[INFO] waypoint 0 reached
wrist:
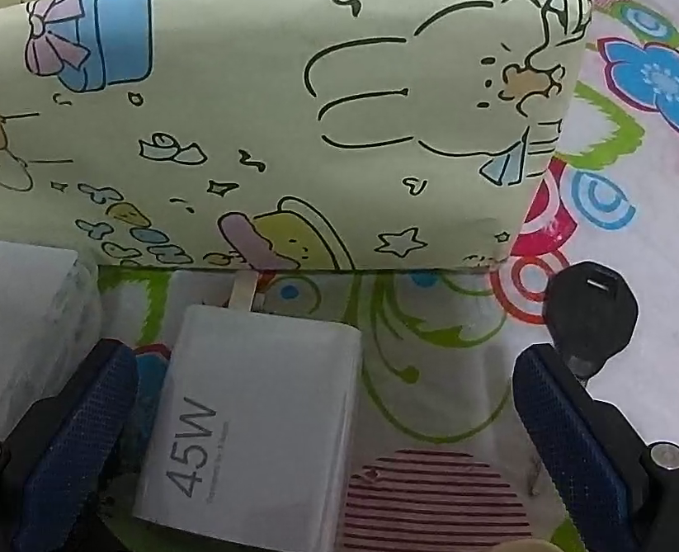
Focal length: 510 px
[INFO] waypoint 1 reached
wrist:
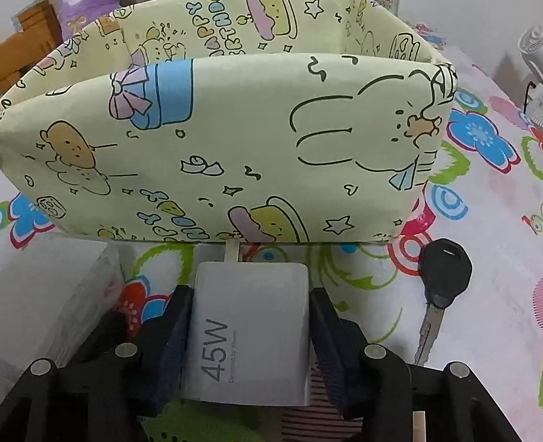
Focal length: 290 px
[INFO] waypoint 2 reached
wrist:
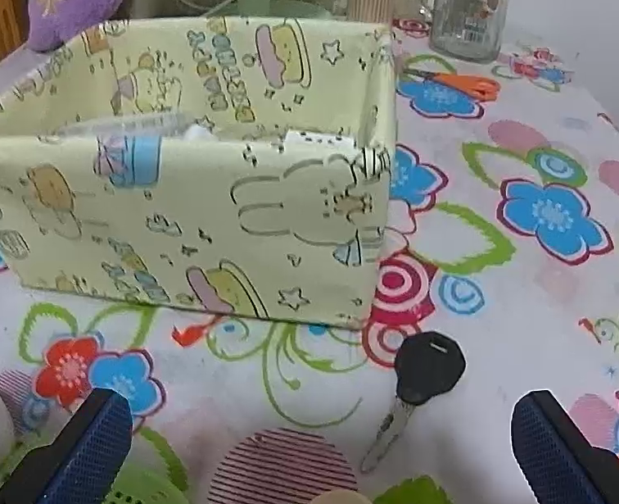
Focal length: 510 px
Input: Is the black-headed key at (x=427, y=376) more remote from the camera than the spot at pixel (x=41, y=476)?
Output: Yep.
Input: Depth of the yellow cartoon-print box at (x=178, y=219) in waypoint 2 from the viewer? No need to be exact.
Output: 19 centimetres.
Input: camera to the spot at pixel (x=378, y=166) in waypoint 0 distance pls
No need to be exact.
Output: 11 centimetres.
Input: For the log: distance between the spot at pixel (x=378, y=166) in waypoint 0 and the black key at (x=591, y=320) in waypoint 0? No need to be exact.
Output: 9 centimetres.
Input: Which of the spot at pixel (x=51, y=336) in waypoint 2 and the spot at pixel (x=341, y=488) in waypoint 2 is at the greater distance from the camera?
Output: The spot at pixel (x=51, y=336) in waypoint 2.
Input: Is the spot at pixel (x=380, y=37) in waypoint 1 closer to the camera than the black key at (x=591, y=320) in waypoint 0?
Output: Yep.
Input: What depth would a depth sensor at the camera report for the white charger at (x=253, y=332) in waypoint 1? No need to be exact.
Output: 10 centimetres.
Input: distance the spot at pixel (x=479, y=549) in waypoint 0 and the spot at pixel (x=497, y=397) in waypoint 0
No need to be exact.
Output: 4 centimetres.
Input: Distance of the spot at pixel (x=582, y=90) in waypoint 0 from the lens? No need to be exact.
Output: 20 centimetres.
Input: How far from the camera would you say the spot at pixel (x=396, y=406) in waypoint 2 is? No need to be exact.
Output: 21 centimetres.
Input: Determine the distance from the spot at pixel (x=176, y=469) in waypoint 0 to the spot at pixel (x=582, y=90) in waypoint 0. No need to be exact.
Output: 22 centimetres.
